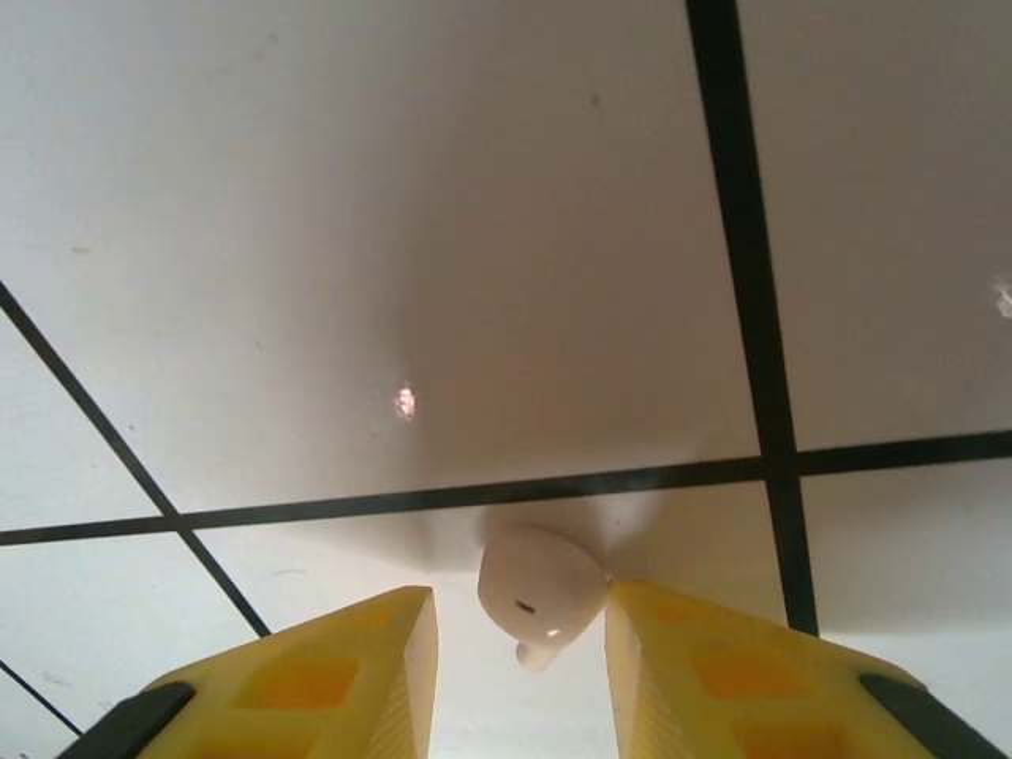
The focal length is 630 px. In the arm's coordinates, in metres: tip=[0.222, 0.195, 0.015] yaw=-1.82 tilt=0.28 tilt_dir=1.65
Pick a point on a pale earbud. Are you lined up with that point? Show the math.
Pale earbud: pixel (543, 585)
Spot straight below the gripper: (519, 616)
Error right in the picture ≈ 0.004 m
Error up in the picture ≈ 0.008 m
Picture right, in the arm's axes = (cos(yaw), sin(yaw)) = (cos(-1.82), sin(-1.82)) = (-0.247, -0.969)
Picture up, in the arm's axes = (-sin(yaw), cos(yaw)) = (0.969, -0.247)
Move = error right · picture right + error up · picture up = 0.004 · (-0.247, -0.969) + 0.008 · (0.969, -0.247) = (0.007, -0.006) m
New position = tip + move = (0.222, 0.195) + (0.007, -0.006) = (0.229, 0.189) m
Length of the move = √(0.007² + (-0.006)²) = 0.009 m
Lined up (within 0.02 m)? 0.009 < 0.02, so yes
